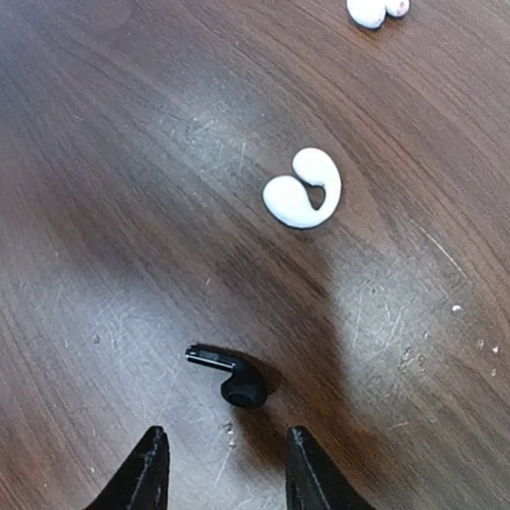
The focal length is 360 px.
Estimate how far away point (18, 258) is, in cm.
16.0
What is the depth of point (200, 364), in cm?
12.6
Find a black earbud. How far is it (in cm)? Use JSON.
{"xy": [244, 390], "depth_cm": 11.4}
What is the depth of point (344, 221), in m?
0.119
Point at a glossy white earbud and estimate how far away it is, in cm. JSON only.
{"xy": [285, 196], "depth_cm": 11.4}
